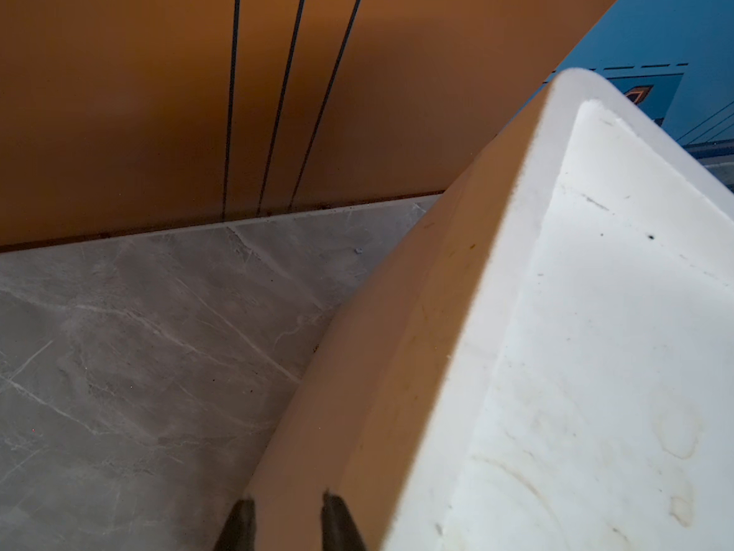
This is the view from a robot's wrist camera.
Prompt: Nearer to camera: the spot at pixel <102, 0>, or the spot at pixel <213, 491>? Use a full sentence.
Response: Between the spot at pixel <102, 0> and the spot at pixel <213, 491>, the lens is nearest to the spot at pixel <102, 0>.

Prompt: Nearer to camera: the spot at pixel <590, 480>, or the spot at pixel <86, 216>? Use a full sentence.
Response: Between the spot at pixel <590, 480> and the spot at pixel <86, 216>, the lens is nearest to the spot at pixel <590, 480>.

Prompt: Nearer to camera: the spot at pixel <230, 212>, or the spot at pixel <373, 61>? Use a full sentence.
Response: Between the spot at pixel <230, 212> and the spot at pixel <373, 61>, the lens is nearest to the spot at pixel <373, 61>.

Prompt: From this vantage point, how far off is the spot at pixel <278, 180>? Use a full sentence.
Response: The z-distance from the camera to the spot at pixel <278, 180> is 39.5 centimeters.

